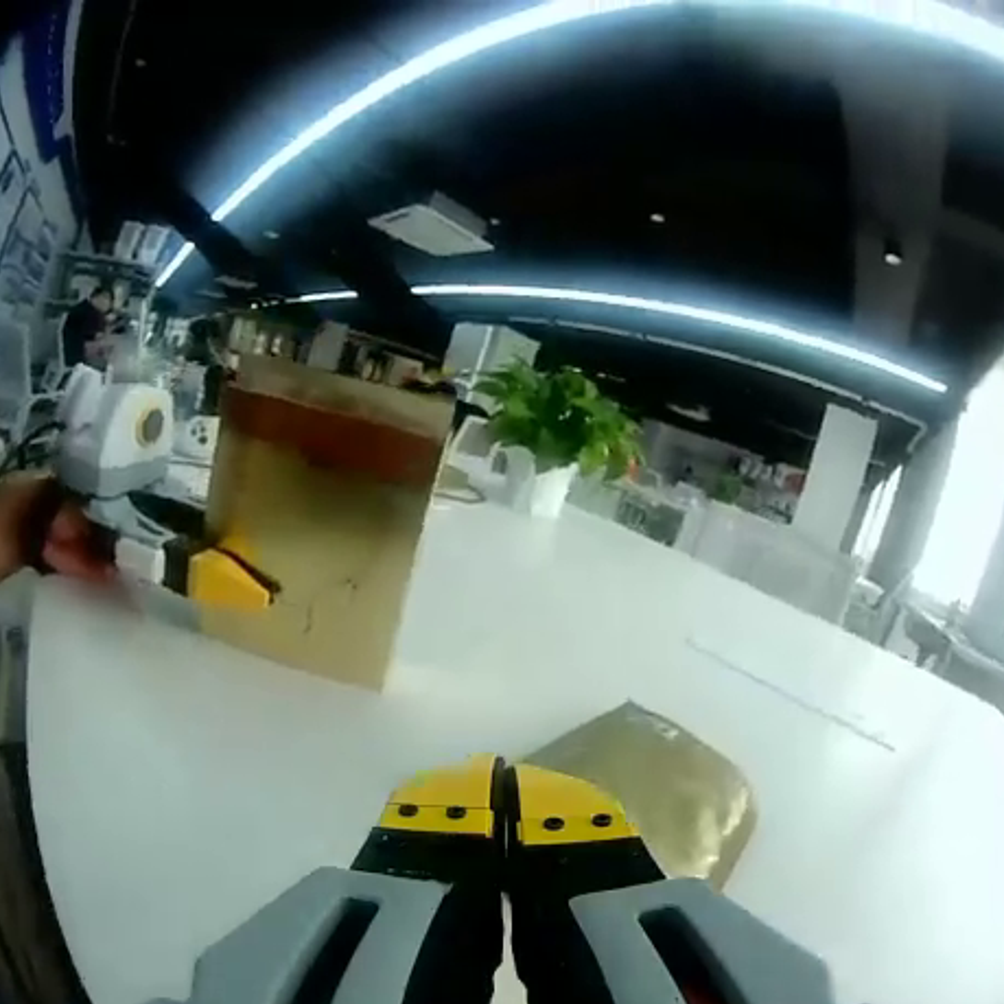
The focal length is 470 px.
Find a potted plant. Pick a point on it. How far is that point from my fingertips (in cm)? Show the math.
Where the fingertips would meet: at (561, 728), depth ≈ 12.8 cm
Potted plant: at (554, 425), depth ≈ 86.8 cm
Ahead = object depth - fingertip depth = 86.8 - 12.8 = 74.0 cm
Right of the fingertips ≈ 4.8 cm
Down from the fingertips ≈ -27.0 cm
Straight-line distance = sqrt(ahead^2 + right^2 + down^2) = sqrt(74.0^2 + 4.8^2 + (-27.0)^2) = 78.9 cm
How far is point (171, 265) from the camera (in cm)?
373.7
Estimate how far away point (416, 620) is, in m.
0.363
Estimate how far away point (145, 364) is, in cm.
53.6
